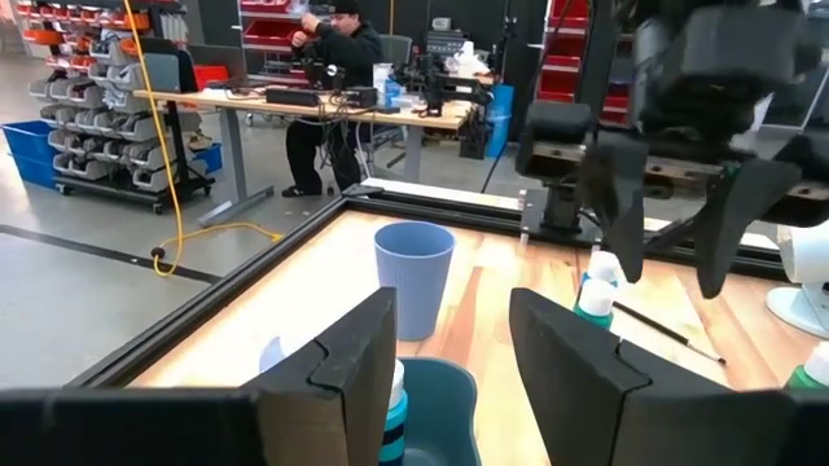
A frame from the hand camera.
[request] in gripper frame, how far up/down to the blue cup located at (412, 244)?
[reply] Move the gripper 10.3 centimeters down.
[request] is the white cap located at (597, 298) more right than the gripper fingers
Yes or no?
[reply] Yes.
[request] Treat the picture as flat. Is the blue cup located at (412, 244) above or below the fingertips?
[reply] In the picture, the blue cup located at (412, 244) is above the fingertips.
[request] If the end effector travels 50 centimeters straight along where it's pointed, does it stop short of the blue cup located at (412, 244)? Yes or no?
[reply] No.
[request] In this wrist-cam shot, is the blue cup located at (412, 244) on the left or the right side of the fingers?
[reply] The answer is left.
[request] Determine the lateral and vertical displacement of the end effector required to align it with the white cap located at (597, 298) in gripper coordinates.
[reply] Shift 14.2 centimeters right and 11.5 centimeters down.
